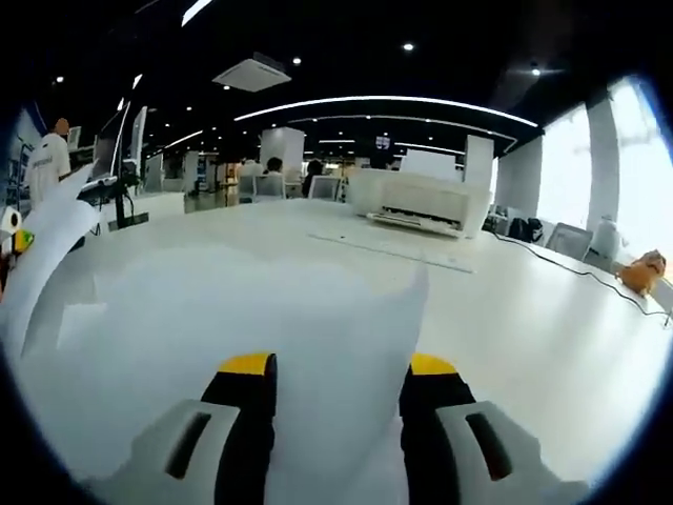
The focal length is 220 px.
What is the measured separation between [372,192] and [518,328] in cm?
55.4

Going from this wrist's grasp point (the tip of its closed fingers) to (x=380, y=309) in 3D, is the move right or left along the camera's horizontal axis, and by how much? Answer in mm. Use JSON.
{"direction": "right", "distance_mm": 27}

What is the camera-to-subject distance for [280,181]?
2.78 m

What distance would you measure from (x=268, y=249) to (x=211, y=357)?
0.22 meters

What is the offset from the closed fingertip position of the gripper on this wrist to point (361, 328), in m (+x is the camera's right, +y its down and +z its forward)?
(0.007, 0.000, 0.034)

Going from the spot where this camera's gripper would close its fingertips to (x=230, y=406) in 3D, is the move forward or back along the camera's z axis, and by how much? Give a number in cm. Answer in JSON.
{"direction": "back", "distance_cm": 7.1}

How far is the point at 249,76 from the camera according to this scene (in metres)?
2.24

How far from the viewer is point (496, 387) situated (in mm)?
96

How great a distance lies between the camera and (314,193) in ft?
8.66

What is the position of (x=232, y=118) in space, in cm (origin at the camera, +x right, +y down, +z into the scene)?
(-247.9, -327.7, 411.4)

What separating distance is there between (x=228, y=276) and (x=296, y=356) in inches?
5.44

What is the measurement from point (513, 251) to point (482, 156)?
17.663 feet

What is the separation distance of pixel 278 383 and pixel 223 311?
0.279ft

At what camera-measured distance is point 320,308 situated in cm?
18.3

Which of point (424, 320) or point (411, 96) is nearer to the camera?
point (424, 320)

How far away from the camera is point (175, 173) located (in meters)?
4.27

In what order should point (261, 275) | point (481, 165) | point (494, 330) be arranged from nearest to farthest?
1. point (494, 330)
2. point (261, 275)
3. point (481, 165)

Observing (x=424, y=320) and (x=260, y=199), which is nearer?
(x=424, y=320)

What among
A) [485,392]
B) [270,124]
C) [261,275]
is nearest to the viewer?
[485,392]

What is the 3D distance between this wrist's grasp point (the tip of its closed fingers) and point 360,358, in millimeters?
11

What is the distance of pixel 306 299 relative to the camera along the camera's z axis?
0.20m

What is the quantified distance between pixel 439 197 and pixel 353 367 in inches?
22.66

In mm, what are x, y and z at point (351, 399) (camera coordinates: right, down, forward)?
(8, 75, 99)

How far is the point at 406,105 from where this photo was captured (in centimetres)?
384.2

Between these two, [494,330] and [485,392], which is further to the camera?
[494,330]

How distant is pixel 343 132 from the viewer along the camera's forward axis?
513.0 cm

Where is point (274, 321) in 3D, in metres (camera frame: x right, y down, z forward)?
(-0.047, 0.050, 0.159)
